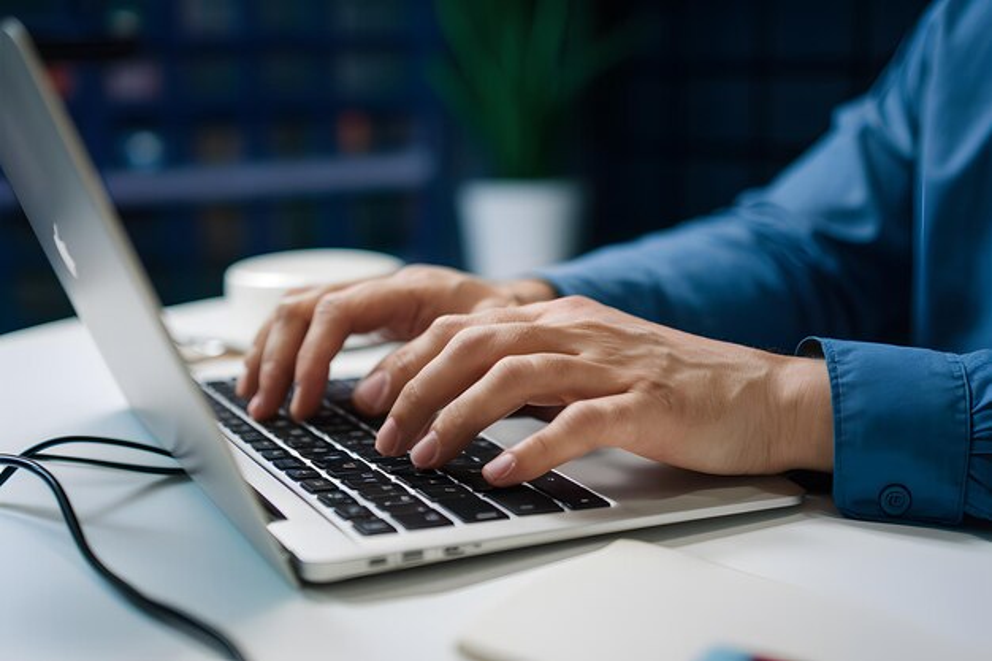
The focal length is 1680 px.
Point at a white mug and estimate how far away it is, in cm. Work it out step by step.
Position in the image: (286, 276)
Opposite edges: (227, 305), (392, 255)
Size in the image = √((392 - 227)² + (305 - 255)²) = 172 px
Actual size ≈ 10.7 cm
Depth = focal length × actual size / size in the image = 1680 × 10.7 / 172 = 104.5 cm
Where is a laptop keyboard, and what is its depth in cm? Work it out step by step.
Position in the image: (379, 477)
Opposite edges: (217, 420), (607, 506)
Size in the image = √((607 - 217)² + (506 - 420)²) = 399 px
Actual size ≈ 16.6 cm
Depth = focal length × actual size / size in the image = 1680 × 16.6 / 399 = 69.9 cm
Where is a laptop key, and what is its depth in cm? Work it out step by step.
Position in the image: (523, 501)
Opposite edges: (487, 493), (560, 508)
Size in the image = √((560 - 487)² + (508 - 493)²) = 75 px
Actual size ≈ 3.0 cm
Depth = focal length × actual size / size in the image = 1680 × 3.0 / 75 = 67.2 cm
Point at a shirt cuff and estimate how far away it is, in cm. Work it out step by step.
Position in the image: (897, 430)
Opposite edges: (870, 344), (927, 522)
Size in the image = √((927 - 870)² + (522 - 344)²) = 187 px
Actual size ≈ 7.9 cm
Depth = focal length × actual size / size in the image = 1680 × 7.9 / 187 = 71.0 cm
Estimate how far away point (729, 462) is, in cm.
71.2
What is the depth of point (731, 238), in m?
1.053
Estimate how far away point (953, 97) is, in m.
0.974
